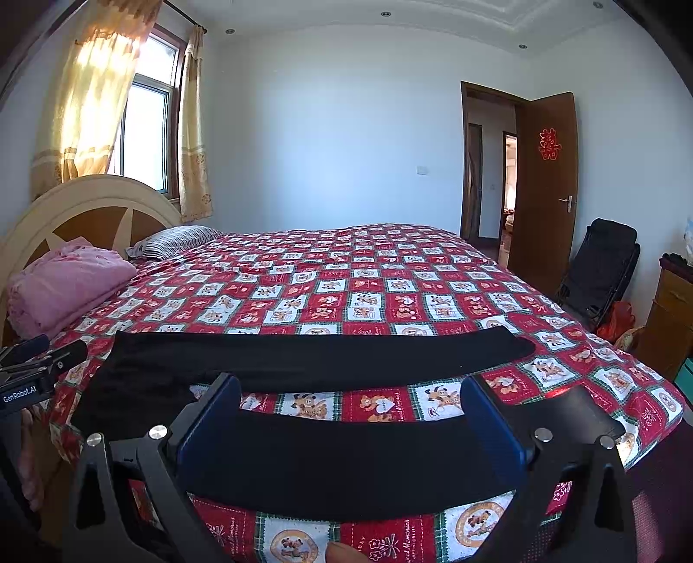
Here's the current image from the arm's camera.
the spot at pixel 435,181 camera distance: 2.33 meters
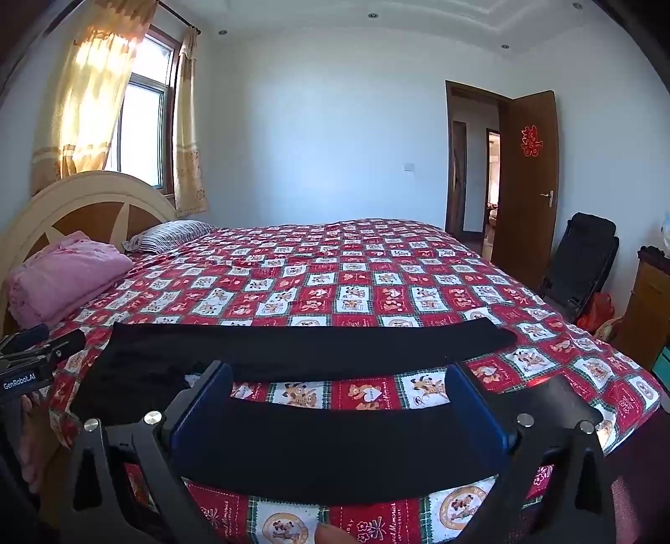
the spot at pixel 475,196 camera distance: 3.78 meters
